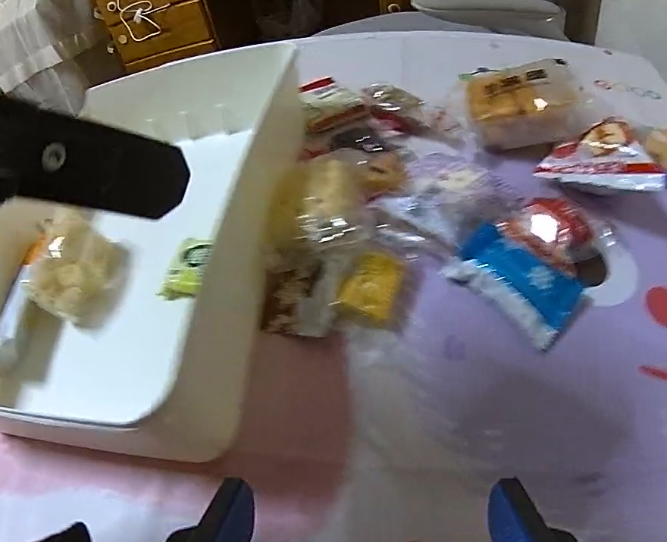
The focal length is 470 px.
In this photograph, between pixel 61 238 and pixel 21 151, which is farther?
pixel 61 238

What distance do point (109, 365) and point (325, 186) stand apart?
189mm

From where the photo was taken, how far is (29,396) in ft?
0.961

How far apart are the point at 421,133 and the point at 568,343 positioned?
0.220m

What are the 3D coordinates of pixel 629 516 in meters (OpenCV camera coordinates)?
(0.156, 0.122, 0.182)

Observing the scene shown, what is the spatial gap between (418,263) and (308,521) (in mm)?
173

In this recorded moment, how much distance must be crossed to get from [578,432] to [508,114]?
235 millimetres

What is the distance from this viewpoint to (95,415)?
0.271m

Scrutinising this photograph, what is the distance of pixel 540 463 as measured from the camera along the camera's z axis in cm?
21.0

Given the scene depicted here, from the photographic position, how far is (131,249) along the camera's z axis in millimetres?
360

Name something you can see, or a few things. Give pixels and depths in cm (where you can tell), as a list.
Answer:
- green packet (188, 270)
- white bin (248, 268): 26.6 cm
- blue packet (525, 283): 25.4 cm

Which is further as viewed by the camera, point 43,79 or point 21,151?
point 43,79

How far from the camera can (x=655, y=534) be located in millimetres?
172

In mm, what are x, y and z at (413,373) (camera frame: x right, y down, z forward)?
(45, 57, 254)

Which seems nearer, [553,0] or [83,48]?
[553,0]

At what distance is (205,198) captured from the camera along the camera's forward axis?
0.376 metres

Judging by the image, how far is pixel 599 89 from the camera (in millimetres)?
415

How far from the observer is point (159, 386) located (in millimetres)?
275
